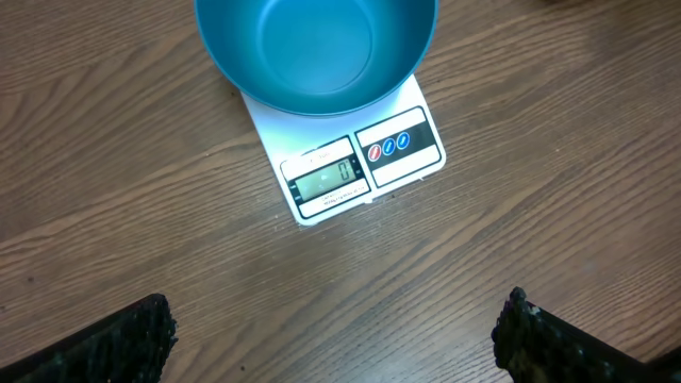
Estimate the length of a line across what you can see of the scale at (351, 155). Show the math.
Real size ≈ 15.1 cm
Edges: (271, 163), (424, 101)
Apparent size = √((424 - 271)² + (163 - 101)²) = 165 px
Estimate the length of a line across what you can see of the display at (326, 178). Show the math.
Real size ≈ 5.2 cm
Edges: (299, 190), (352, 168)
Apparent size = √((352 - 299)² + (190 - 168)²) = 57 px
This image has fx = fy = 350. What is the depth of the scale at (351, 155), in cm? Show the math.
Distance = focal length · real size / apparent size = 350 · 15.1 / 165 = 32.0 cm
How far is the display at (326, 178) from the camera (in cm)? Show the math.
Distance = focal length · real size / apparent size = 350 · 5.2 / 57 = 31.9 cm
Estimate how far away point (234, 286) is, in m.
0.32
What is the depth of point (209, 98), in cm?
32.9
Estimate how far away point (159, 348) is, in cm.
9.0
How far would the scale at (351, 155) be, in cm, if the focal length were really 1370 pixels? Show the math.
Distance = focal length · real size / apparent size = 1370 · 15.1 / 165 = 125.4 cm
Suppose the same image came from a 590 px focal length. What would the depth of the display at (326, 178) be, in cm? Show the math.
Distance = focal length · real size / apparent size = 590 · 5.2 / 57 = 53.8 cm
